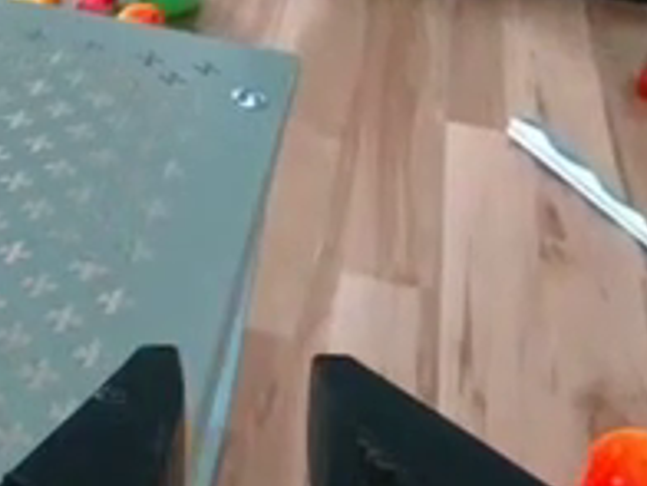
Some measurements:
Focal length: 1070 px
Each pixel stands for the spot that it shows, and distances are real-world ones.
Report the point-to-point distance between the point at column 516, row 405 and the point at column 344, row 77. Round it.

24 centimetres

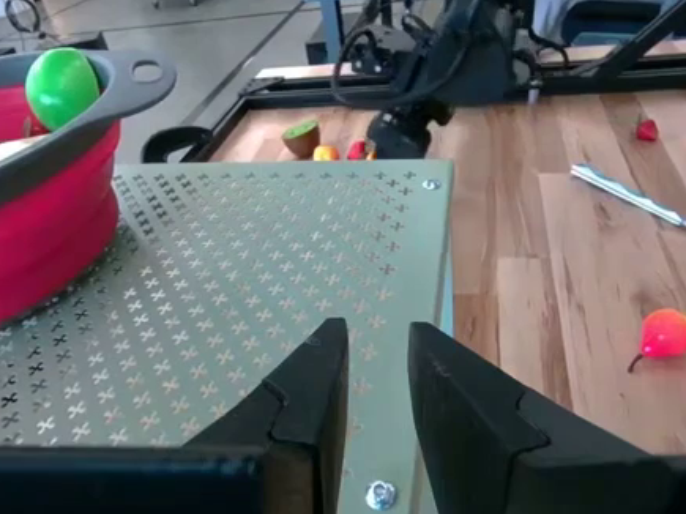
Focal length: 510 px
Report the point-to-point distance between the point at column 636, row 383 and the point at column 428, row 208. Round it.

20 centimetres

